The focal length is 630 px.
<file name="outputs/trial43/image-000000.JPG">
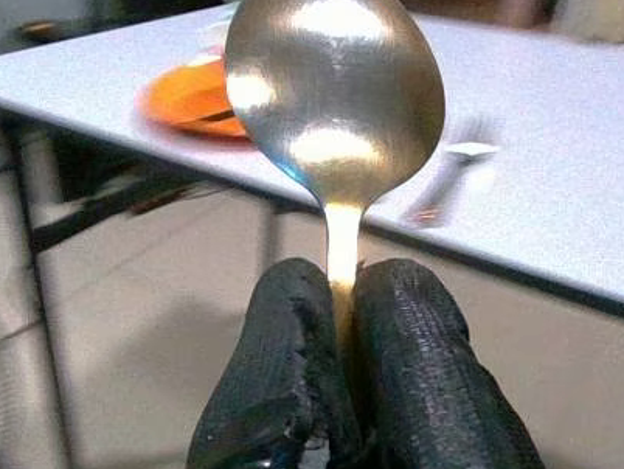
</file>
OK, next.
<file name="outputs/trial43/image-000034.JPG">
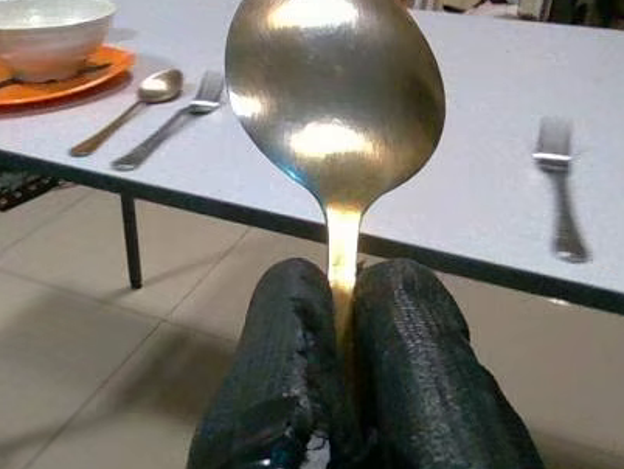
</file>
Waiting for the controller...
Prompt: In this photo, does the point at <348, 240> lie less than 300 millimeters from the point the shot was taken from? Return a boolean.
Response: True

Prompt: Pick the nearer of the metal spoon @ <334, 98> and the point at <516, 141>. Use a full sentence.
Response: Comparing how far the metal spoon @ <334, 98> and the point at <516, 141> are from the camera, the nearer is the metal spoon @ <334, 98>.

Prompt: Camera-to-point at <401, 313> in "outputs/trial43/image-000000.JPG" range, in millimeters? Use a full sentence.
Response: The range from the camera to the point at <401, 313> in "outputs/trial43/image-000000.JPG" is 80 millimeters.

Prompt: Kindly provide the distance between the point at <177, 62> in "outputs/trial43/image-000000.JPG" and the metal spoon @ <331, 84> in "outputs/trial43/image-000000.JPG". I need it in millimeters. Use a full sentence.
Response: From the point at <177, 62> in "outputs/trial43/image-000000.JPG" to the metal spoon @ <331, 84> in "outputs/trial43/image-000000.JPG" it is 639 millimeters.

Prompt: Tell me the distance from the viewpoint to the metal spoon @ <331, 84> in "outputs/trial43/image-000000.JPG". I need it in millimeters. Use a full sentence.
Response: The camera is separated from the metal spoon @ <331, 84> in "outputs/trial43/image-000000.JPG" by 121 millimeters.

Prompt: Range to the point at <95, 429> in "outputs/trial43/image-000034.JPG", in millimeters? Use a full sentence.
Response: The point at <95, 429> in "outputs/trial43/image-000034.JPG" sits 1066 millimeters from the camera.

